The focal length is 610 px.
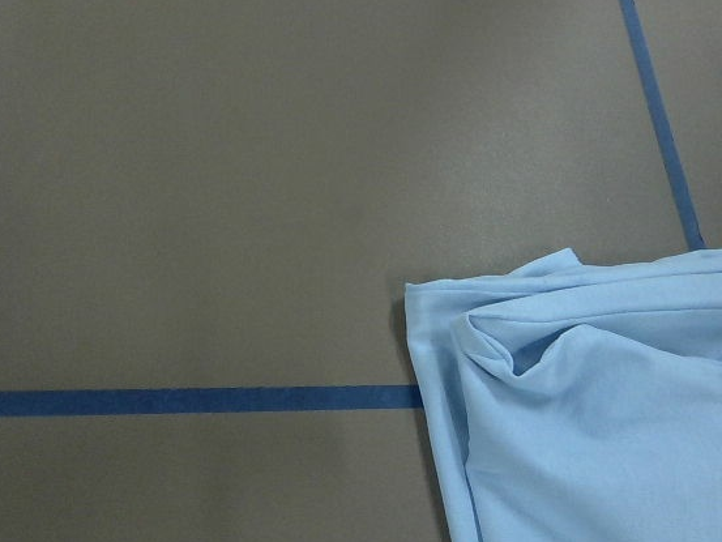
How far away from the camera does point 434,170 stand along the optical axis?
307 mm

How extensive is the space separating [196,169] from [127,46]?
82 millimetres

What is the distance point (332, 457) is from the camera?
9.68 inches

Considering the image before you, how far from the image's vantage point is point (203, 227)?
28.0 centimetres

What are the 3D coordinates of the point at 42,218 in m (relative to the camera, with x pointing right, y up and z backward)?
(-0.143, 0.023, -0.273)

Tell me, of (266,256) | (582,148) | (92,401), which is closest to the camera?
(92,401)

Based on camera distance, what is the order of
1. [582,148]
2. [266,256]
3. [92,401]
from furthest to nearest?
1. [582,148]
2. [266,256]
3. [92,401]

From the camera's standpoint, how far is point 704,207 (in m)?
0.320

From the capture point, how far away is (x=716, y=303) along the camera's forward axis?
0.274m

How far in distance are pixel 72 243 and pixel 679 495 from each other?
280 mm

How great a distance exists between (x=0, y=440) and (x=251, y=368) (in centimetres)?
9.9

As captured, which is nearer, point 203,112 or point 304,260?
point 304,260

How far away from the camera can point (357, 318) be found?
0.272 metres

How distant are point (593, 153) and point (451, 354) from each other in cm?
14.8

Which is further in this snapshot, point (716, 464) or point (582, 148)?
point (582, 148)

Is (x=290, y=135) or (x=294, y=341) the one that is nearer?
(x=294, y=341)

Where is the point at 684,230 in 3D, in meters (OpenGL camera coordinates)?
(0.168, 0.021, -0.312)

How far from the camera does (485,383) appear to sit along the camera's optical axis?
0.246 m

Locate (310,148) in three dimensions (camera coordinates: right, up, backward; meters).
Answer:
(-0.025, 0.061, -0.304)

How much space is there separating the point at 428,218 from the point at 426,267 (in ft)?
0.085

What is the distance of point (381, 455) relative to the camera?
0.812 ft

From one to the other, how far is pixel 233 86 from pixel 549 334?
19.8 cm

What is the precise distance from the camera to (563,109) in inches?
13.05
